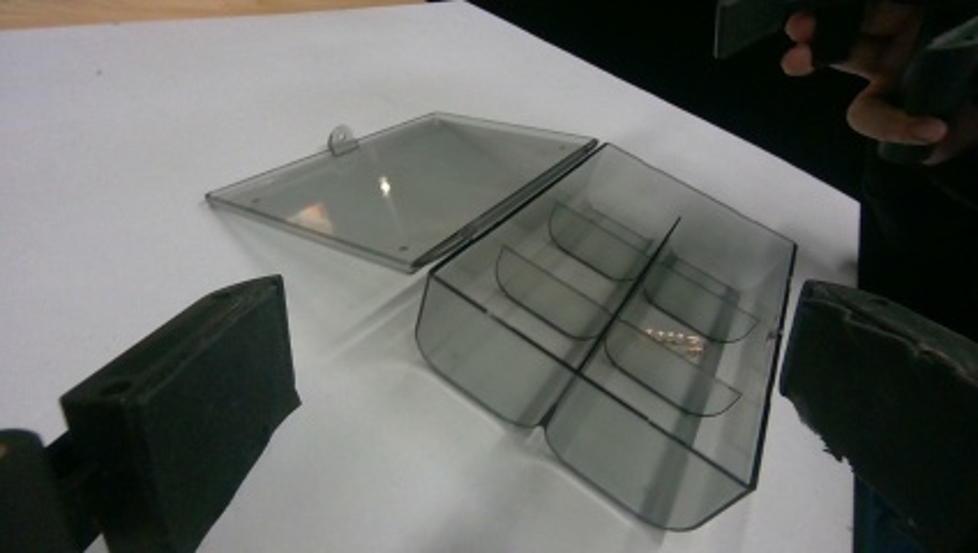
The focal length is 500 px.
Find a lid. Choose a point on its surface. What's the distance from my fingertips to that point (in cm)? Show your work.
Where the fingertips would meet: at (531, 310), depth ≈ 11.4 cm
Lid: at (404, 190), depth ≈ 28.6 cm
Forward = object depth − fingertip depth = 28.6 − 11.4 = 17.2 cm
Right of the fingertips ≈ -5.8 cm
Down from the fingertips ≈ -5.7 cm
Total distance = √(forward² + right² + down²) = √(17.2² + (-5.8)² + (-5.7)²) = 19.0 cm
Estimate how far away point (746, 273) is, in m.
0.30
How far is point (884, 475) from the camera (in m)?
0.06
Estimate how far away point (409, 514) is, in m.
0.16
